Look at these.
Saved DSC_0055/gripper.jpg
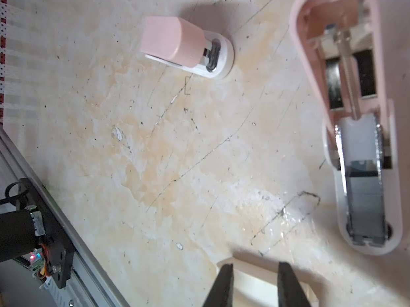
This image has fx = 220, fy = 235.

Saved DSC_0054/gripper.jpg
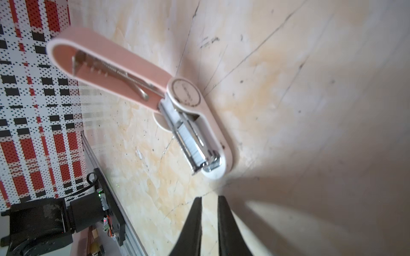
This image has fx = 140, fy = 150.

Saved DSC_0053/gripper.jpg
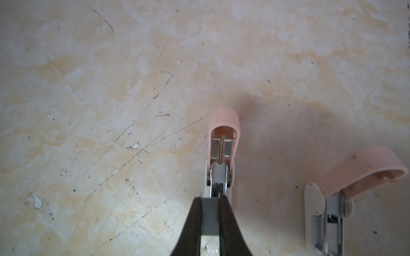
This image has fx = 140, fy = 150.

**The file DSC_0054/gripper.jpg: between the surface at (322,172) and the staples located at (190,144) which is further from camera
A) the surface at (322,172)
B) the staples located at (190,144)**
B

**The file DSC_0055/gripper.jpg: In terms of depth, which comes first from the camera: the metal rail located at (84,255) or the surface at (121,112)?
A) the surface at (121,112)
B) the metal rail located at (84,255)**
A

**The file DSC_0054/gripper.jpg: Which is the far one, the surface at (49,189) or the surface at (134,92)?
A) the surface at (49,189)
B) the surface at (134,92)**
A

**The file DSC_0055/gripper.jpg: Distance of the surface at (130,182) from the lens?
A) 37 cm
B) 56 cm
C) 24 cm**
C

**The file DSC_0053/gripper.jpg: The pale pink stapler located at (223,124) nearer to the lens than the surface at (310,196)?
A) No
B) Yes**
B

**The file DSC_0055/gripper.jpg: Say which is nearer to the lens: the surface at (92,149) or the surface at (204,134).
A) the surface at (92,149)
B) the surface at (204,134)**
B

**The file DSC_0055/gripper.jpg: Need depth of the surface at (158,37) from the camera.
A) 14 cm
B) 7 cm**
A

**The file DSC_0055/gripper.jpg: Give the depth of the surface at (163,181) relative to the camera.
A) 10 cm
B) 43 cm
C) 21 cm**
C

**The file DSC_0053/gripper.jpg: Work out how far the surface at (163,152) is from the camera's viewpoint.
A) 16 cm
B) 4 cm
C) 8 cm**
A

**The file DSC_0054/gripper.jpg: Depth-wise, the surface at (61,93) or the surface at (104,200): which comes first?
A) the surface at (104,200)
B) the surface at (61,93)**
A

